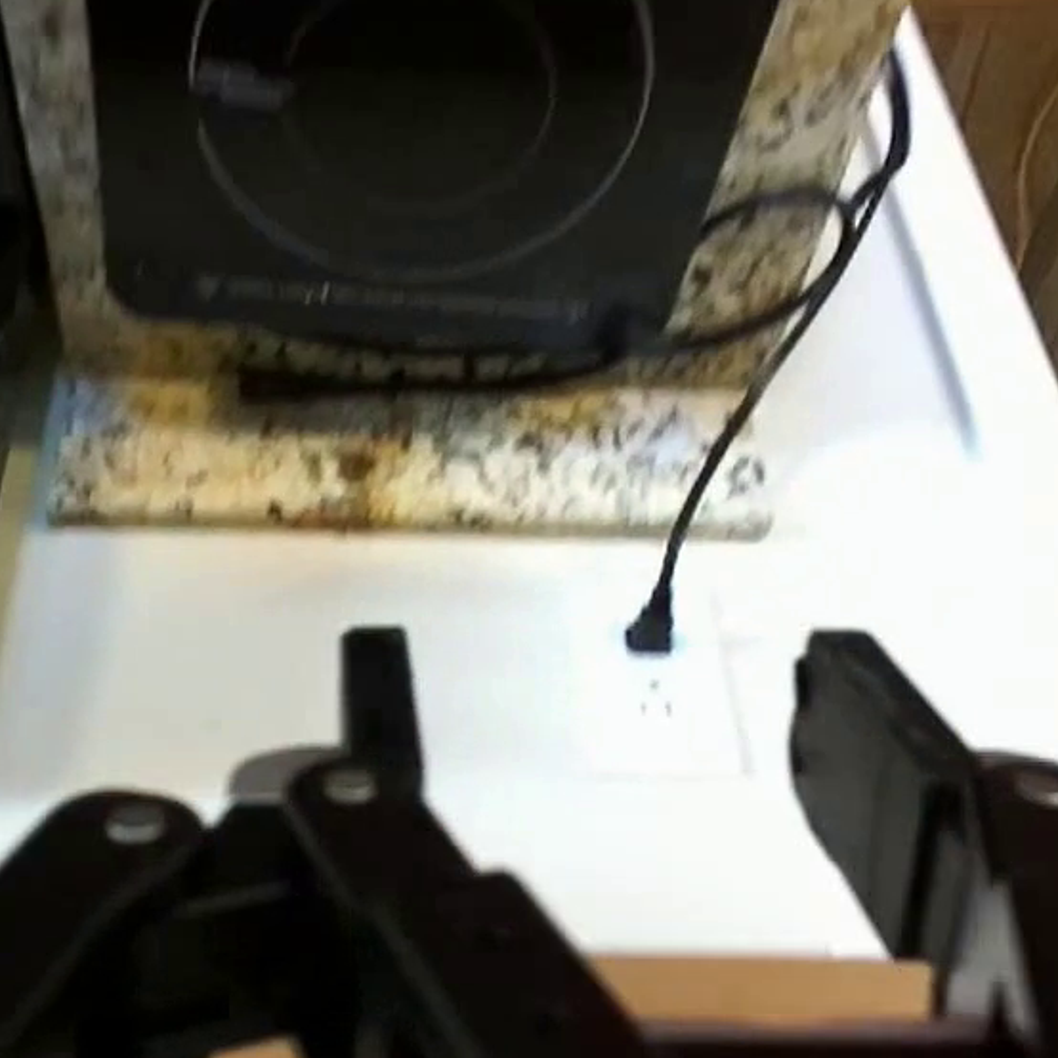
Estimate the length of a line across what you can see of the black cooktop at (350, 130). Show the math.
Actual span ≈ 29.0 cm
Edge pixels: (100, 130), (730, 130)
Apparent span = 730 − 100 = 630 px
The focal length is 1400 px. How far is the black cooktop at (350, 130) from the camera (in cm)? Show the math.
Distance = focal length × actual span ÷ apparent span = 1400 × 29.0 ÷ 630 = 64.4 cm
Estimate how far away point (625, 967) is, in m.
0.319
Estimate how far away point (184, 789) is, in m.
0.713
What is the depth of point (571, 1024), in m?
0.088
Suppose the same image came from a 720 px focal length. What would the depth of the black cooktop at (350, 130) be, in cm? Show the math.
Distance = focal length × actual span ÷ apparent span = 720 × 29.0 ÷ 630 = 33.1 cm
